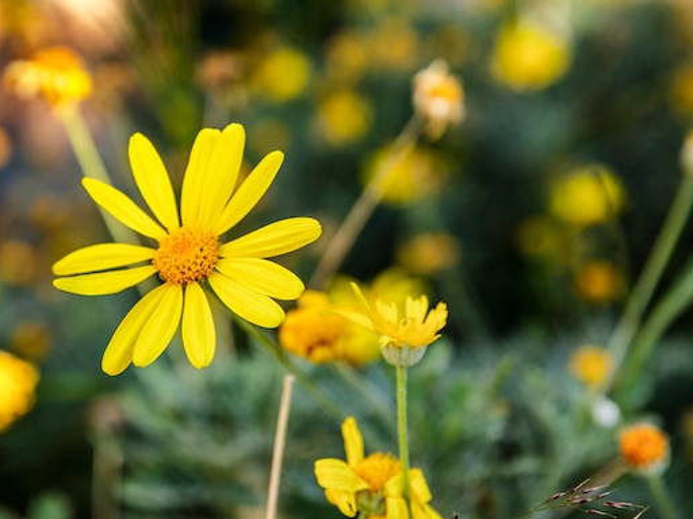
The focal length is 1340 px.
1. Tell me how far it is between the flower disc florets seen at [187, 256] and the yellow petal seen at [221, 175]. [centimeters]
1.5
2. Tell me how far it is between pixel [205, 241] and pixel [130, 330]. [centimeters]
2.1
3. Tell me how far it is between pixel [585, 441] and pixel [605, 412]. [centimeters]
1.0
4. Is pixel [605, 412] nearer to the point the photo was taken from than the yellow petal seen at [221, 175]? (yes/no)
No
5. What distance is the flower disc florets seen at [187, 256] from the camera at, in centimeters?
23.3
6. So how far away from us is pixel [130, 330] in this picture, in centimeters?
22.9
